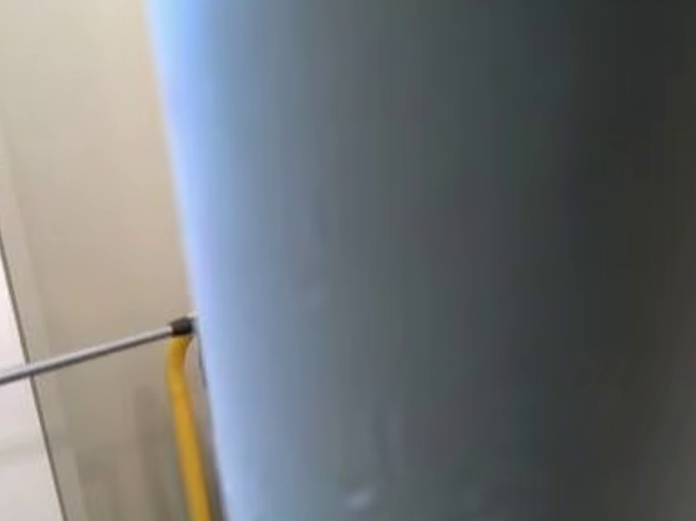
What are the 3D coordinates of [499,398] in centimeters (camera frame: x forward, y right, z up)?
(4.5, 0.9, -0.9)

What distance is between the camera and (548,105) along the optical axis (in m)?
0.04

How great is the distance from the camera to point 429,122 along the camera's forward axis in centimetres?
4.1

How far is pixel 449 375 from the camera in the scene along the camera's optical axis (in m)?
0.04

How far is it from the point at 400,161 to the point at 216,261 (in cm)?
1.7

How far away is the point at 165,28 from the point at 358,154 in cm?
2.0

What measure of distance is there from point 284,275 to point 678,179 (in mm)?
24

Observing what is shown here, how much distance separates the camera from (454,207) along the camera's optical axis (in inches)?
1.64

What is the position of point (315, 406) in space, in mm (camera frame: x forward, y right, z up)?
(49, -2, -10)

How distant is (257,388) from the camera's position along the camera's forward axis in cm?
5.2

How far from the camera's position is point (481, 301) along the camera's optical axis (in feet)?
0.14

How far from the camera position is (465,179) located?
41 mm

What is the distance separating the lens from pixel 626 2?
0.124 feet

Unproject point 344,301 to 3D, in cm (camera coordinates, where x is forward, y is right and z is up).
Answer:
(4.6, 0.0, -0.3)

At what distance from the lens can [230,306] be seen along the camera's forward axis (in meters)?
0.05

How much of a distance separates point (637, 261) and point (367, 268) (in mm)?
16

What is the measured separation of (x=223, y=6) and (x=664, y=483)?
0.134 feet
